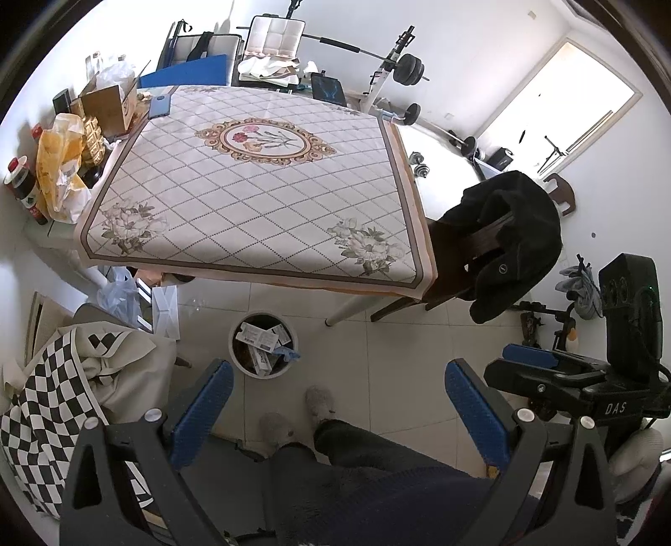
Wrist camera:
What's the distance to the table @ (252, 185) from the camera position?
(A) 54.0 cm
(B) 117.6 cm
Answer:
A
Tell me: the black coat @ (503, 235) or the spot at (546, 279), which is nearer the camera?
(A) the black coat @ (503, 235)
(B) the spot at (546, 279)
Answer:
A
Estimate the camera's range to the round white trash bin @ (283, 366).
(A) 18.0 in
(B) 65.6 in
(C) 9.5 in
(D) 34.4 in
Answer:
D
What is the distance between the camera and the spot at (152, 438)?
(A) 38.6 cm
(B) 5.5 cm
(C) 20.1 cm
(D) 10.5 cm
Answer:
B
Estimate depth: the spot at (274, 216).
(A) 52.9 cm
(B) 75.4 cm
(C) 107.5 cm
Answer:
A
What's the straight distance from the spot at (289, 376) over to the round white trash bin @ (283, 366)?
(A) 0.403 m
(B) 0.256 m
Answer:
B
